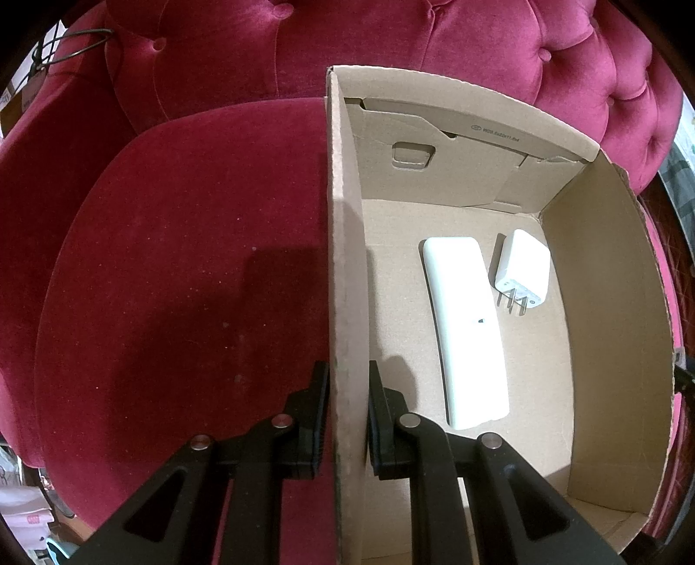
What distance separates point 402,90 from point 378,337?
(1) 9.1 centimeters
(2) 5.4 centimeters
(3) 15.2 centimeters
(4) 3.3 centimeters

(3)

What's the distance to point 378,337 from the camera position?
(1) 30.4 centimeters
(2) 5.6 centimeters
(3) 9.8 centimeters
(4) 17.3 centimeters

(4)

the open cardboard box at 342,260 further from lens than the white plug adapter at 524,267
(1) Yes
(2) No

(2)

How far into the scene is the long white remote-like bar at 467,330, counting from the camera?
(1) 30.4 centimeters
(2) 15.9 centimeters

(2)

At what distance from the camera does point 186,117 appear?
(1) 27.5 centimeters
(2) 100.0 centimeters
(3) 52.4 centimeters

(1)

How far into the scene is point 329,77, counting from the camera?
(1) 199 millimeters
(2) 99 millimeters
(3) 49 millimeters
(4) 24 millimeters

(2)

